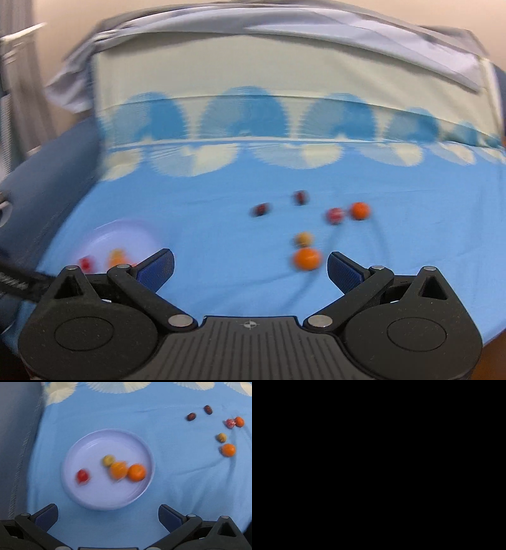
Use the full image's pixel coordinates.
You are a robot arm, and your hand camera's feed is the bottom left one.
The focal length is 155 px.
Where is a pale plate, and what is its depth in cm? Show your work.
Location: (93, 499)
Opposite edges: (62, 471), (153, 468)
Apparent size = √((153 − 62)² + (471 − 468)²) = 91 px
Actual size ≈ 19.8 cm
Depth = focal length × actual size / apparent size = 155 × 19.8 / 91 = 33.7 cm
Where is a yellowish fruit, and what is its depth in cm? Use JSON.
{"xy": [108, 460], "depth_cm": 33.4}
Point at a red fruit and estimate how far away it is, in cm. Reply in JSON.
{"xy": [83, 476], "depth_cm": 31.7}
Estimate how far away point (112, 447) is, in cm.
36.8
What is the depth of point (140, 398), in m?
0.464
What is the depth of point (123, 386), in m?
0.505
